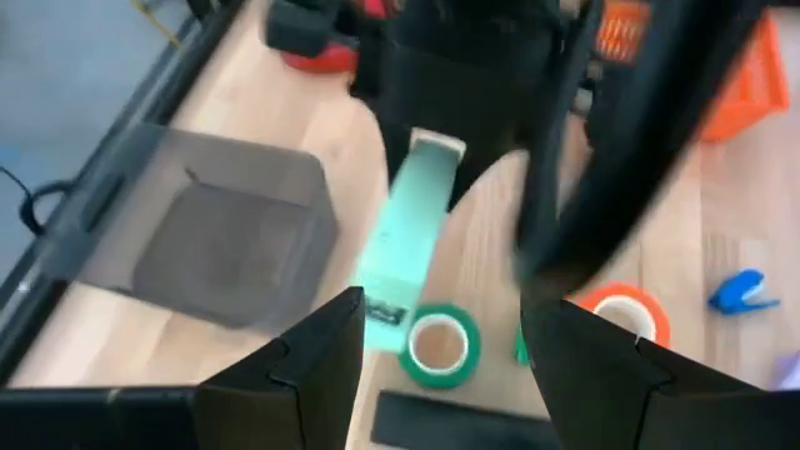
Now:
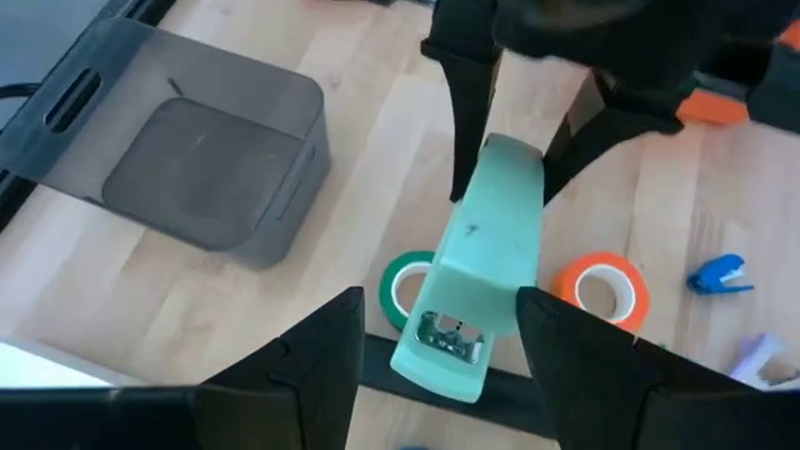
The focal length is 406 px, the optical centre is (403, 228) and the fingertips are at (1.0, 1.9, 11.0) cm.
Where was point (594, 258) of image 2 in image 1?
[608, 291]
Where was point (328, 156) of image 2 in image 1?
[334, 221]
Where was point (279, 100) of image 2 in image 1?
[285, 175]
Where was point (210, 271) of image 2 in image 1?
[234, 347]
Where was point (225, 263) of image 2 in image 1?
[248, 337]
